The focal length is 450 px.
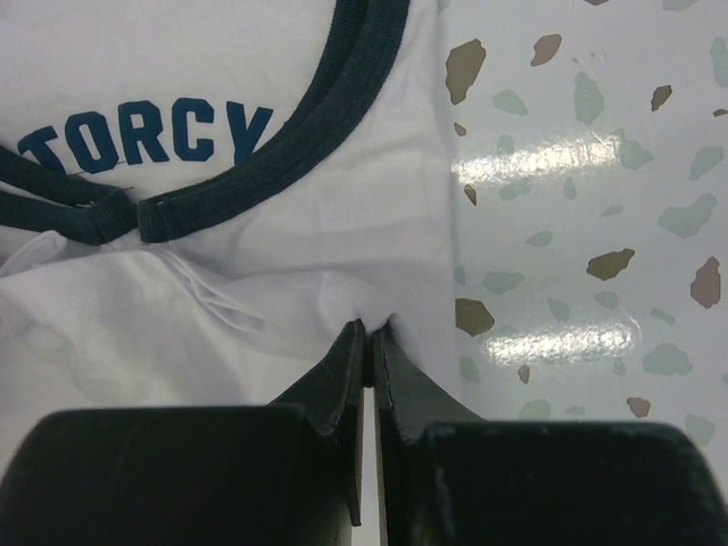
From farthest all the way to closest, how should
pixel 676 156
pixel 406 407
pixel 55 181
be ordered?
pixel 55 181 → pixel 676 156 → pixel 406 407

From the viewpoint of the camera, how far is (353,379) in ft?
0.316

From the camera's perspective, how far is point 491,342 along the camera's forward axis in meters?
0.197

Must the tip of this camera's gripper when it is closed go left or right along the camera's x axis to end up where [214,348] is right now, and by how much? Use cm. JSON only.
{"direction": "left", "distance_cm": 6.8}

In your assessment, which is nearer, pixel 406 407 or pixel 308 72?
pixel 406 407

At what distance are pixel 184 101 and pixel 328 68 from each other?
65mm

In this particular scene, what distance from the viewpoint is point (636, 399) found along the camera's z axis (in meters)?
0.194

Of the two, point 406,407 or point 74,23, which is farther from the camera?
point 74,23

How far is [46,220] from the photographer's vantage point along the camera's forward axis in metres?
0.197

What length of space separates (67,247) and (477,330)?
18.3 centimetres

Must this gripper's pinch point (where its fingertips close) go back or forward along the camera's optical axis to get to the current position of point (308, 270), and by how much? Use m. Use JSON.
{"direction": "forward", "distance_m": 0.045}

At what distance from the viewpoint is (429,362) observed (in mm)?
199

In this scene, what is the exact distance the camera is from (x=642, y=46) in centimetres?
17.0

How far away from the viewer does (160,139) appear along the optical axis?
19.4 centimetres

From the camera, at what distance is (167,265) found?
0.182 metres

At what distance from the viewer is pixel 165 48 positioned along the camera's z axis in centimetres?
18.8

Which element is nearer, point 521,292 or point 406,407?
point 406,407

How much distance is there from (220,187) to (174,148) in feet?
0.102

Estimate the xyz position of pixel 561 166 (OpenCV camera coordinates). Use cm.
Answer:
(7.6, -4.6, 18.1)

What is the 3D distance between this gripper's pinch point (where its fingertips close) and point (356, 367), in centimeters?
4.6

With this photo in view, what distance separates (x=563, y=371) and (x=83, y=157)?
234 millimetres

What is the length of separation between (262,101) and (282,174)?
3.3 cm

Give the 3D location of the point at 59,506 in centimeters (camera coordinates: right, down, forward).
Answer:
(-2.1, 1.5, 2.9)

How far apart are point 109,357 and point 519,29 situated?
0.717 ft

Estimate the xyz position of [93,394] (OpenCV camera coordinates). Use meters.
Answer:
(-0.132, 0.054, 0.210)

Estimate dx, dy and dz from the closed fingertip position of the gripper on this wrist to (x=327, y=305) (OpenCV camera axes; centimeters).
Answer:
(-1.6, -0.8, 2.3)

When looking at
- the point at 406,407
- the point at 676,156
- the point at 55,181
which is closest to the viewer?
the point at 406,407
